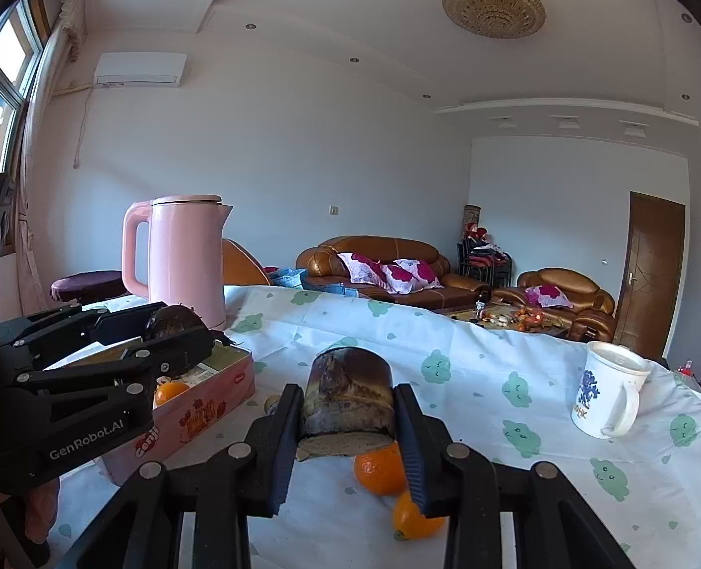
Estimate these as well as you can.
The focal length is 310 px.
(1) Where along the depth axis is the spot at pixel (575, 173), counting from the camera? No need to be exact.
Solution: About 3.16m.
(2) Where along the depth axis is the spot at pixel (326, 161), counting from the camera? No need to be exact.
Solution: About 2.97m.
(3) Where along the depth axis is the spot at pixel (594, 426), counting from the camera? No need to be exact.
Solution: About 0.24m.
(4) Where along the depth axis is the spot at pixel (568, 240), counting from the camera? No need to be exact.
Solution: About 3.33m.
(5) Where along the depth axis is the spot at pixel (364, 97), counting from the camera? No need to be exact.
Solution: About 3.07m.
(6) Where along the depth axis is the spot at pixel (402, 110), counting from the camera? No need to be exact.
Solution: About 3.43m.
